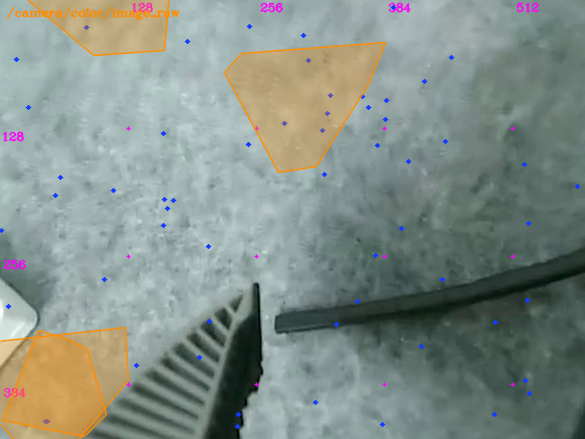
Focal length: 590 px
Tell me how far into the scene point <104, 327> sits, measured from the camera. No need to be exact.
0.18 metres.

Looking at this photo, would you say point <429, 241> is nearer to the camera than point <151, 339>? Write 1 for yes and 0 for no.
1

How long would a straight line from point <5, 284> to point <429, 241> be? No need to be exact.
0.13 metres.

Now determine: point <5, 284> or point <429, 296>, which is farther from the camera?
Point <5, 284>.

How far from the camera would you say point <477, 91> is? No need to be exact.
0.15 metres.

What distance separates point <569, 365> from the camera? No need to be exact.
0.14 metres.

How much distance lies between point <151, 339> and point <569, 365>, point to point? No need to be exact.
0.11 metres.

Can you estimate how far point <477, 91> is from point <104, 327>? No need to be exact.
0.13 metres.

